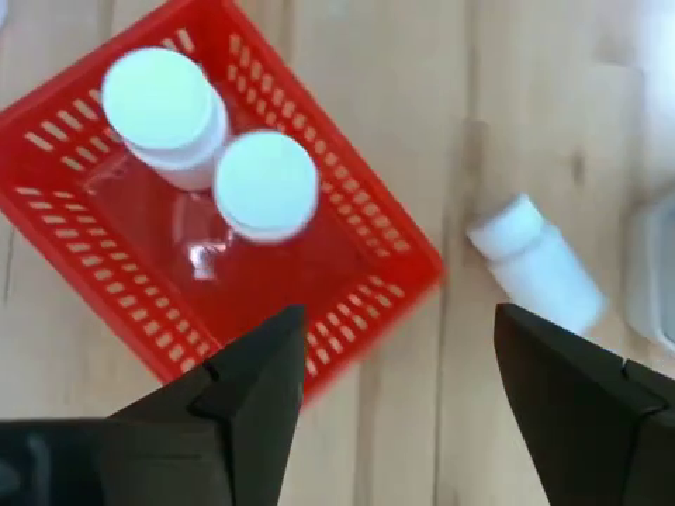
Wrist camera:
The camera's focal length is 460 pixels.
1. If the white cap @ (266,176) is struck on the side facing toward the bottle @ (163,106), which way does it get knocked from the camera's view, right or left?
(A) left
(B) right
B
2. Does the part of the red basket @ (182,286) fall inside the right half of the frame?
(A) no
(B) yes
A
3. Which side of the bottle @ (163,106) would I tap, right or left as seen in the image, to move it farther from the white cap @ (266,176)?
(A) left
(B) right
B
